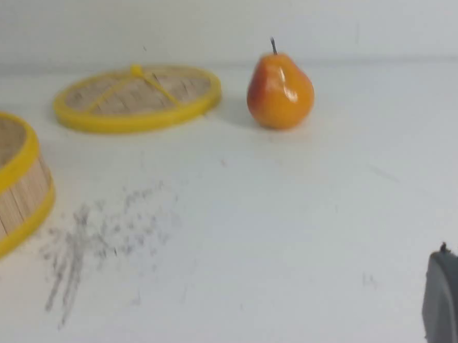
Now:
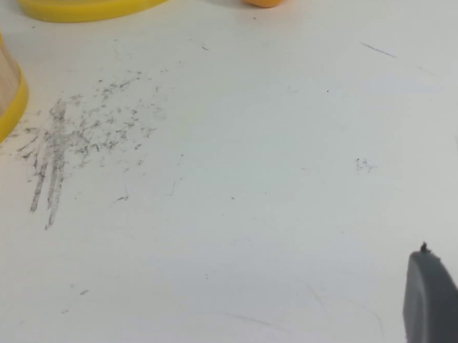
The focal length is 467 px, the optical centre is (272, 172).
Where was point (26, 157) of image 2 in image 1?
[46, 257]
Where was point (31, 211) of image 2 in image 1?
[46, 309]
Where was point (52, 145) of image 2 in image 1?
[73, 247]
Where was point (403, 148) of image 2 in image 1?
[407, 267]
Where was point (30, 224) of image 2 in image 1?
[42, 324]
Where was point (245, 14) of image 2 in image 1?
[261, 134]
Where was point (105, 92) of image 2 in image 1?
[128, 200]
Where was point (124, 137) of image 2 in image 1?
[141, 242]
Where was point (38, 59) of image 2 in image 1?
[69, 165]
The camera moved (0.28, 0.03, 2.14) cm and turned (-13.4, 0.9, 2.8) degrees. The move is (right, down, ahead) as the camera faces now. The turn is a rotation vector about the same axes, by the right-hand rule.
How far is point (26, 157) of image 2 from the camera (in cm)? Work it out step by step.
In image 1: (46, 257)
Lens distortion: small
Corrected for the turn = (46, 257) rotated by (13.4, -0.9, -2.8) degrees = (43, 158)
Parallax in x = 43 - 26 = 17 px
Pixels from centre = 43 - 272 = -229 px
Depth = (focal length * move right - pixels from centre * move ahead) / parallax = (467 * 0.28 - (-229) * 2.14) / 17 = (130.76 - (-490.06)) / 17 = 620.82 / 17 = 36.5 cm
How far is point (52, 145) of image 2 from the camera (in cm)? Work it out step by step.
In image 1: (73, 247)
Lens distortion: small
Corrected for the turn = (73, 247) rotated by (13.4, -0.9, -2.8) degrees = (68, 147)
Parallax in x = 68 - 52 = 16 px
Pixels from centre = 68 - 272 = -204 px
Depth = (focal length * move right - pixels from centre * move ahead) / parallax = (467 * 0.28 - (-204) * 2.14) / 16 = (130.76 - (-436.56)) / 16 = 567.32 / 16 = 35.5 cm
